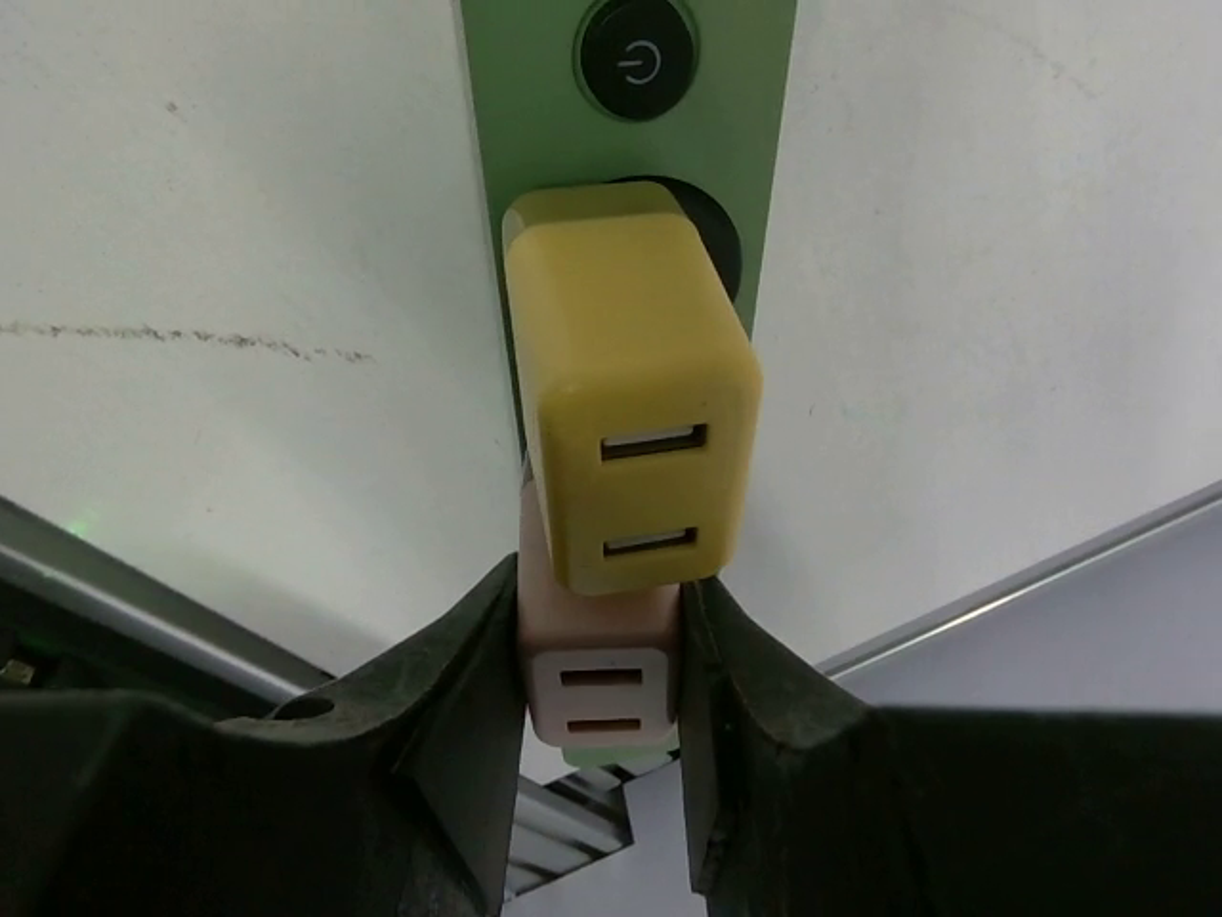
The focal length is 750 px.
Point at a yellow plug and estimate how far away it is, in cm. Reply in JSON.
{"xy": [638, 371], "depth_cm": 7.9}
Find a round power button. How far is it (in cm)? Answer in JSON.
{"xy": [638, 46], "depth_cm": 9.7}
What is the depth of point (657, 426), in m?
0.083
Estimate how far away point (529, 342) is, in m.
0.087
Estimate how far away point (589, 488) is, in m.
0.087
